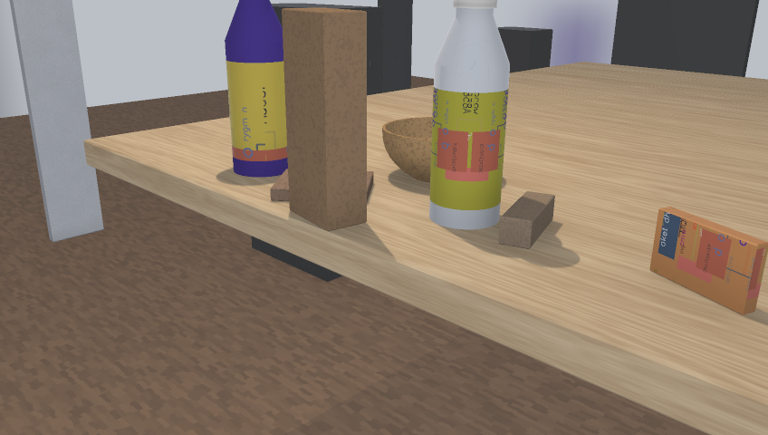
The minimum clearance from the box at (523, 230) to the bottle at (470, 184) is 0.5 inches.
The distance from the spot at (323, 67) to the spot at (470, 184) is 5.2 inches.
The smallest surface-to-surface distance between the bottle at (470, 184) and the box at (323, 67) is 1.9 inches.
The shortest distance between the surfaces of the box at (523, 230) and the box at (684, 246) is 3.0 inches.
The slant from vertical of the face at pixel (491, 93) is 1 degree.
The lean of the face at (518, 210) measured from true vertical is 90 degrees.
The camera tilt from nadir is 70 degrees.
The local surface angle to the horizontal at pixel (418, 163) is 61 degrees.
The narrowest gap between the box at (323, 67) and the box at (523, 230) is 4.0 inches.
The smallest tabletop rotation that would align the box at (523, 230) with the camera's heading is 26 degrees.
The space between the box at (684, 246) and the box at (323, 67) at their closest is 7.9 inches.
